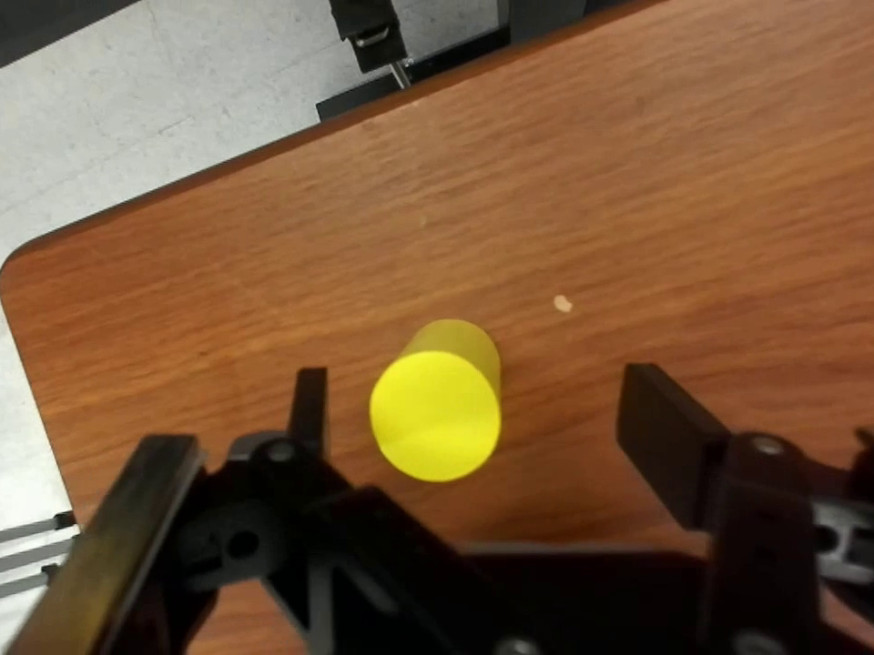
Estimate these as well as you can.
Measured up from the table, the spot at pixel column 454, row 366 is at six centimetres.
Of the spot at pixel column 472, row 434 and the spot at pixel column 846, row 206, the spot at pixel column 472, row 434 is higher.
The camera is twenty centimetres above the table.
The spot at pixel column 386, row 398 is six centimetres above the table.
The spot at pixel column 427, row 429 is six centimetres above the table.
